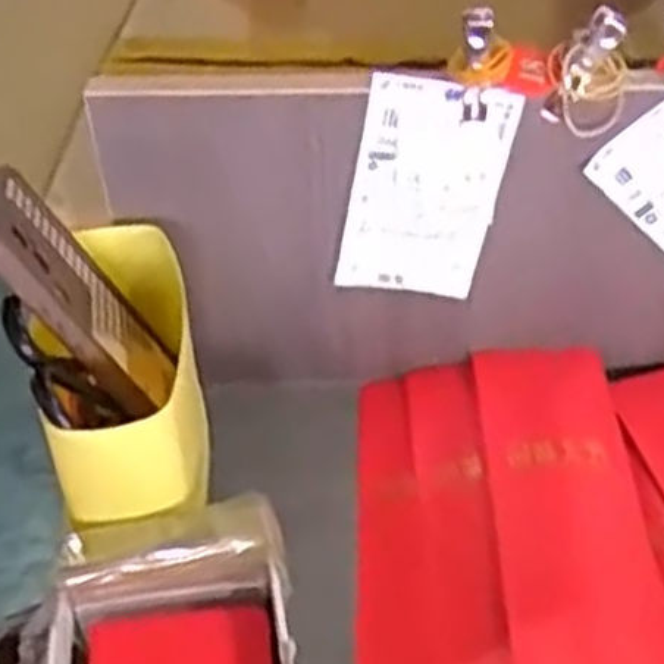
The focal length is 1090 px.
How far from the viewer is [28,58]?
1.081m

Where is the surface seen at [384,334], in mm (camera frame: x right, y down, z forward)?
(31, 1, 635)

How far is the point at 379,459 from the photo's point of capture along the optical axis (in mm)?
617

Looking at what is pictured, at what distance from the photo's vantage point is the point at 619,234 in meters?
0.586

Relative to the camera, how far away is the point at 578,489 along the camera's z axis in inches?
22.08

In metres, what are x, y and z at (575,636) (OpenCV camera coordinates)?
(0.112, 0.140, 0.500)

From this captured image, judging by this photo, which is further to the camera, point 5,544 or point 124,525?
point 5,544

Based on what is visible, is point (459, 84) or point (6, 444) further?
point (6, 444)

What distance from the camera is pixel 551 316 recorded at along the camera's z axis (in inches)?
24.56

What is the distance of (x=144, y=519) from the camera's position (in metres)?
0.516

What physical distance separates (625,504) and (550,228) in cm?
15.0

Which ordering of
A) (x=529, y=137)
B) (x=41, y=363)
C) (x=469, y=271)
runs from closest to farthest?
(x=41, y=363) < (x=529, y=137) < (x=469, y=271)

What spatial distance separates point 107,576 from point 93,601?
1.4cm

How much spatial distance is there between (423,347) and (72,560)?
0.795 ft

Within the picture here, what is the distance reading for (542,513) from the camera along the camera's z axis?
21.71 inches

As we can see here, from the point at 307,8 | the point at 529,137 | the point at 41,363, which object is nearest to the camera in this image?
the point at 41,363

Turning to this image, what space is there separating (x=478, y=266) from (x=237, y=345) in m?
0.150

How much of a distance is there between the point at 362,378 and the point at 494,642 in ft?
0.655

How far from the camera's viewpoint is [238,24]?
0.884m

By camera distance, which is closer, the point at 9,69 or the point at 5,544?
the point at 9,69

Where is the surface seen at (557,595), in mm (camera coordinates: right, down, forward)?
(107, 125, 515)

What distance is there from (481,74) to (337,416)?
224 millimetres

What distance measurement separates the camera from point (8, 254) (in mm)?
499
